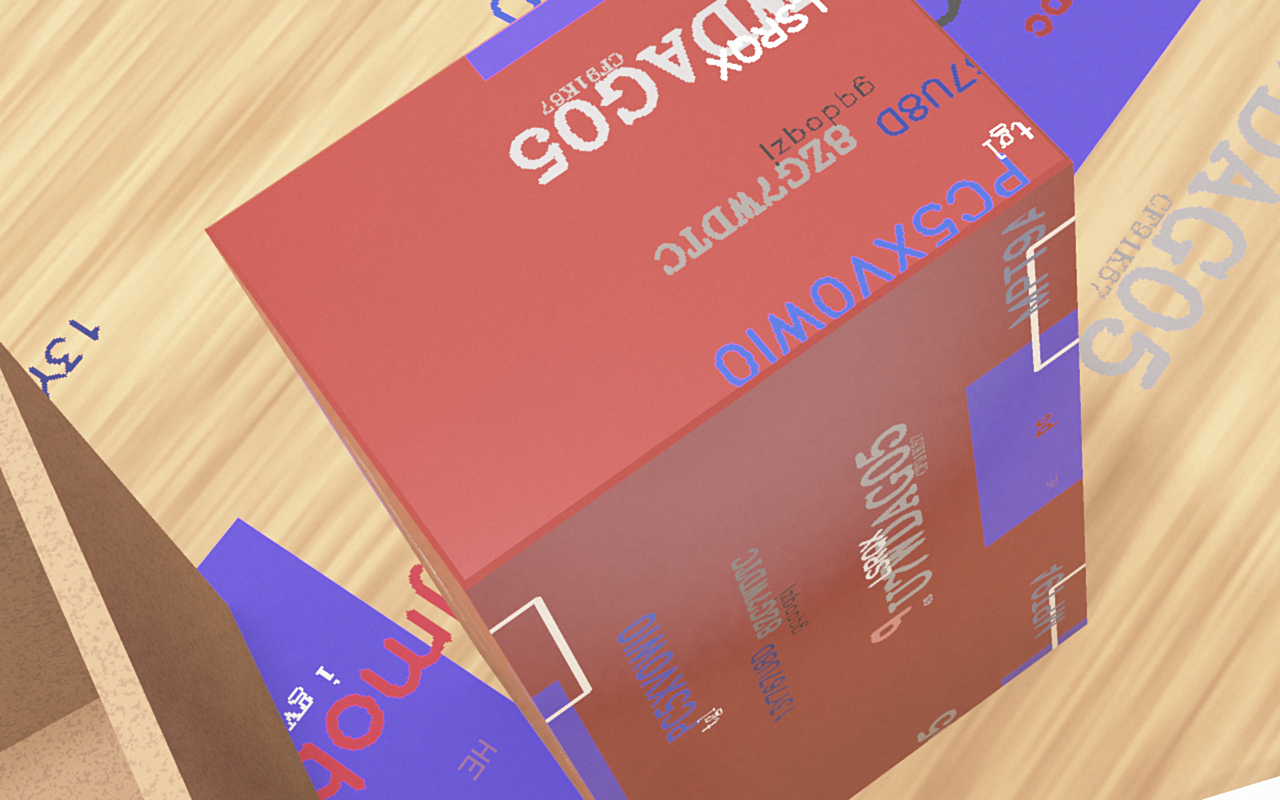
depth to the box @ [706, 377]:
11.9 inches.
pixel [1017, 655] depth:
17.2 inches.
distance camera to pixel [564, 781]:
17.8 inches.
depth at pixel [1002, 603]:
16.2 inches.
pixel [594, 641] camera range:
12.9 inches.
